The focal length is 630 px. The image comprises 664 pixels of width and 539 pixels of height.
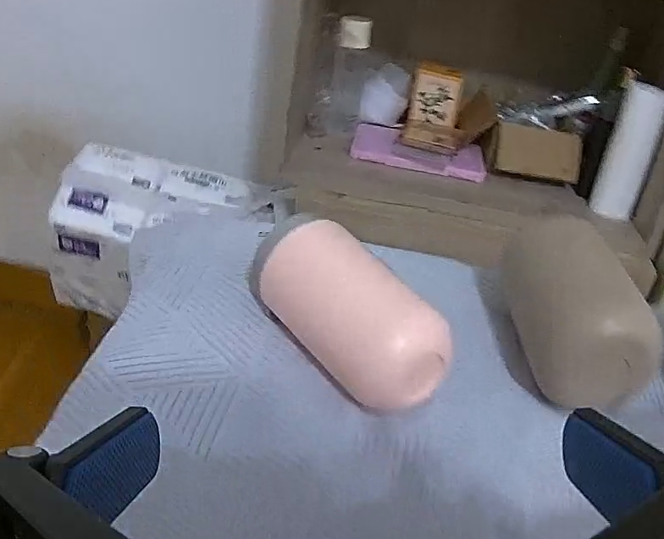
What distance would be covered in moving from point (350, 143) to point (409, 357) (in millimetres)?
578

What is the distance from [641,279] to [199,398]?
60.2 centimetres

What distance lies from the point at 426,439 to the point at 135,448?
0.672ft

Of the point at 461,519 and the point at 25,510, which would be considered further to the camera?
the point at 461,519

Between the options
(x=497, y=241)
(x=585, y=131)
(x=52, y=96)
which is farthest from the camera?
(x=52, y=96)

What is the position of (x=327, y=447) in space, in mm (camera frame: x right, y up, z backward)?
(-3, -84, -292)

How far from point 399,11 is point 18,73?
72.3 cm

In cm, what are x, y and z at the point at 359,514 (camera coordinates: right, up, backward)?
(1.1, -10.7, -26.1)

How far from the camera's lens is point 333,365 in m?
0.32

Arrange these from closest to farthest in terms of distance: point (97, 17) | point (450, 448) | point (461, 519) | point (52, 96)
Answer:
point (461, 519) → point (450, 448) → point (97, 17) → point (52, 96)

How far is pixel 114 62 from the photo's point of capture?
1034mm

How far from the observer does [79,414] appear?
0.28m

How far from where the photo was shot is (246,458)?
0.28 m

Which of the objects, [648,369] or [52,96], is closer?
[648,369]

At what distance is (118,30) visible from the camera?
1.00m

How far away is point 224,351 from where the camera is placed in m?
0.34

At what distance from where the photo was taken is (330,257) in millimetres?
331

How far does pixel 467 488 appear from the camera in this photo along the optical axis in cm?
28.0

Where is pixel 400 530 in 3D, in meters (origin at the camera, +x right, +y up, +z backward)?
(0.029, -0.113, -0.255)

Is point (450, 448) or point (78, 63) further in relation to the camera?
point (78, 63)

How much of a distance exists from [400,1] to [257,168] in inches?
15.88

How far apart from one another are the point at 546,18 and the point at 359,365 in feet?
2.47

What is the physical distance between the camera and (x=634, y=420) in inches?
13.07
